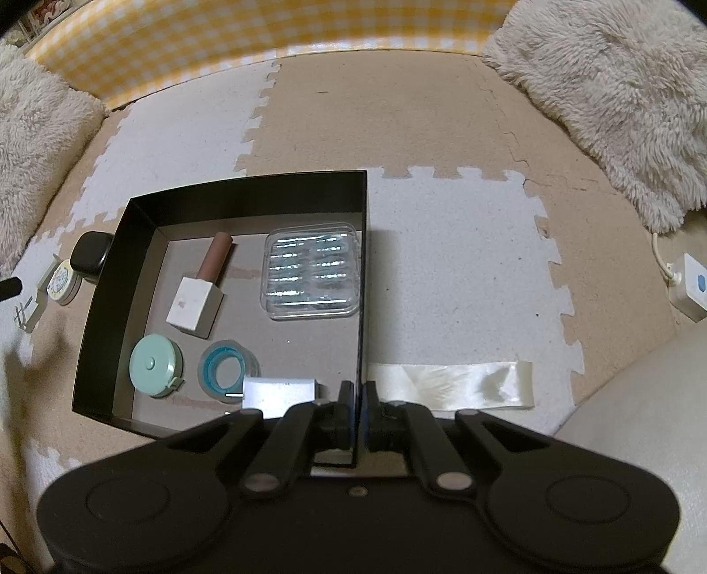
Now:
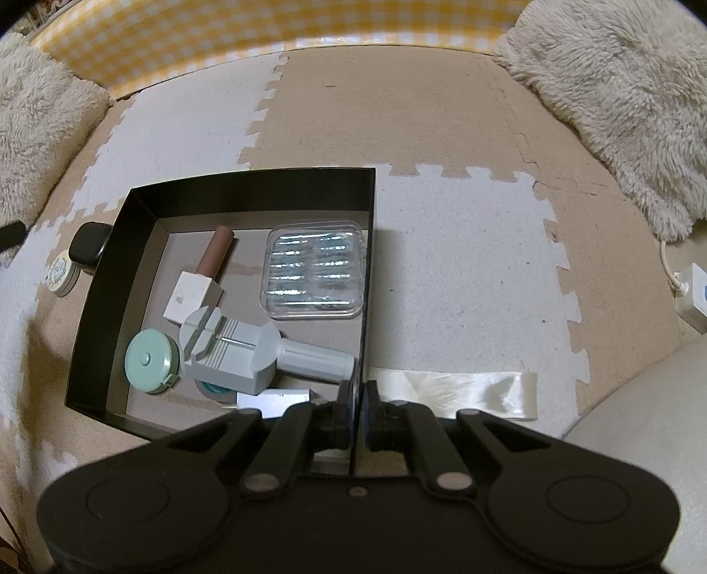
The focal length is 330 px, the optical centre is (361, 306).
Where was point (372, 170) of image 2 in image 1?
[364, 173]
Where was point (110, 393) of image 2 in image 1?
[116, 397]
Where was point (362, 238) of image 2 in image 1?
[357, 239]
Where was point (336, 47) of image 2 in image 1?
[327, 53]
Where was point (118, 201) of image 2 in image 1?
[118, 210]
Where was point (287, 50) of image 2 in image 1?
[280, 57]
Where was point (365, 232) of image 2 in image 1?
[359, 233]
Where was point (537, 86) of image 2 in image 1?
[525, 85]
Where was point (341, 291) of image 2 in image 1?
[338, 290]
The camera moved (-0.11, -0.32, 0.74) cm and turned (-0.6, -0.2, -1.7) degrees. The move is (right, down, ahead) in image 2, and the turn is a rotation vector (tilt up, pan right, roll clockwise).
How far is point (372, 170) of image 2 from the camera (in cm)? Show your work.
Match in image 1: (364, 173)
Lens distortion: too large to triangulate
Depth by eye ≈ 18.5 cm
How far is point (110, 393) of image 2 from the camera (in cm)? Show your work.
Match in image 1: (116, 397)
Lens distortion: too large to triangulate
Depth by eye ≈ 19.3 cm
